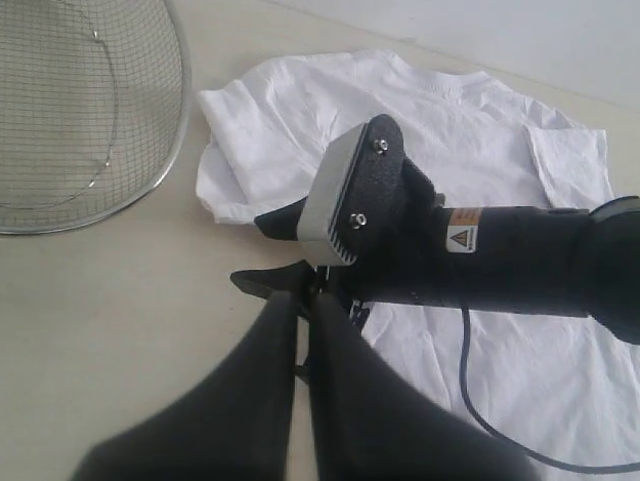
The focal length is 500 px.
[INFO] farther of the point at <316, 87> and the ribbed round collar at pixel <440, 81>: ribbed round collar at pixel <440, 81>
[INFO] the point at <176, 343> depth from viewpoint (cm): 35.3
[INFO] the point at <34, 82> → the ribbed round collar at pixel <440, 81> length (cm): 42.4
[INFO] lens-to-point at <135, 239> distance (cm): 37.4
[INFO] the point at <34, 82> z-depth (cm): 40.2
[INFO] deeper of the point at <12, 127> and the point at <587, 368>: point at <587, 368>
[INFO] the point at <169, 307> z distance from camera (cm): 36.2
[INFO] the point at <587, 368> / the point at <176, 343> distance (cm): 39.5
